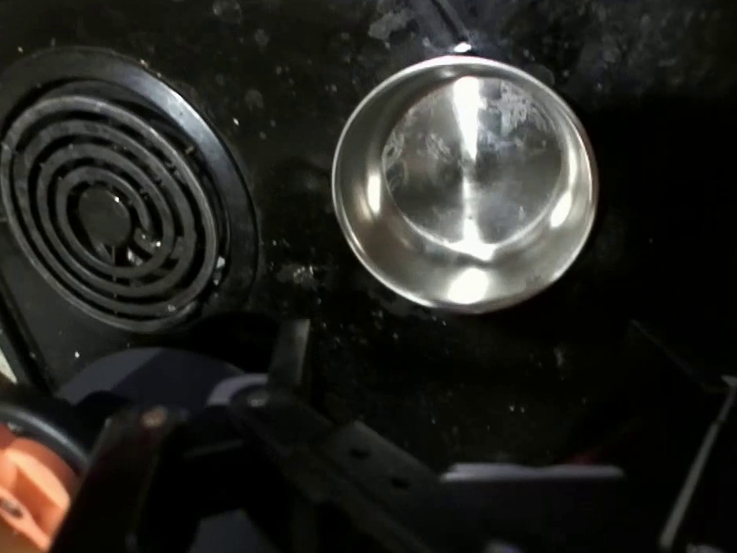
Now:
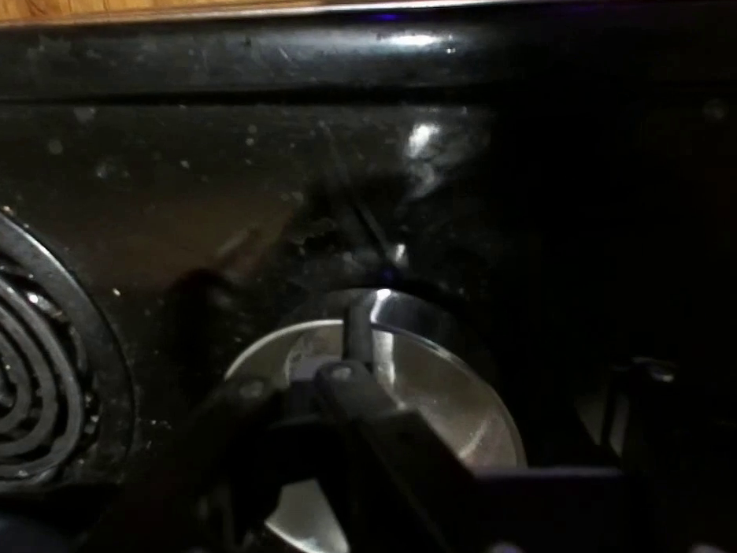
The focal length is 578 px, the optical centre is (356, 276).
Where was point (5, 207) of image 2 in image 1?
[141, 61]
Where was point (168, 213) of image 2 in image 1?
[274, 35]
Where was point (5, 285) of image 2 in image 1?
[148, 127]
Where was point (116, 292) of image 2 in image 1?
[235, 122]
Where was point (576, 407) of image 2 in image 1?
[638, 146]
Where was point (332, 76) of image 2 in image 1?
out of view
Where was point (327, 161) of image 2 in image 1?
out of view
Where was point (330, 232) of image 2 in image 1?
[409, 22]
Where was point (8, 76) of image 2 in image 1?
out of view
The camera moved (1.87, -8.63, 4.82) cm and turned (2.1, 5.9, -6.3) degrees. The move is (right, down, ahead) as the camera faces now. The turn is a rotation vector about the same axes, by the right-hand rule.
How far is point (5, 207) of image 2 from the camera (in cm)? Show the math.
Same point in image 1: (141, 61)
Lens distortion: small
Without the rotation = (141, 61) rotated by (-2.1, -5.9, 6.3) degrees = (99, 50)
Disparity in y = 50 - 207 = -157 px
Pixels from centre = 50 - 276 = -226 px
Depth = (focal length * move down - pixels from centre * move ahead) / disparity = (578 * (-8.63) - (-226) * 4.82) / (-157) = (-4988.14 - (-1089.32)) / (-157) = -3898.82 / (-157) = 24.8 cm
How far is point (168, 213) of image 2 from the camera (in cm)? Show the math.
Same point in image 1: (274, 35)
Lens distortion: small
Without the rotation = (274, 35) rotated by (-2.1, -5.9, 6.3) degrees = (240, 45)
Disparity in y = 45 - 213 = -168 px
Pixels from centre = 45 - 276 = -231 px
Depth = (focal length * move down - pixels from centre * move ahead) / disparity = (578 * (-8.63) - (-231) * 4.82) / (-168) = (-4988.14 - (-1113.42)) / (-168) = -3874.72 / (-168) = 23.1 cm
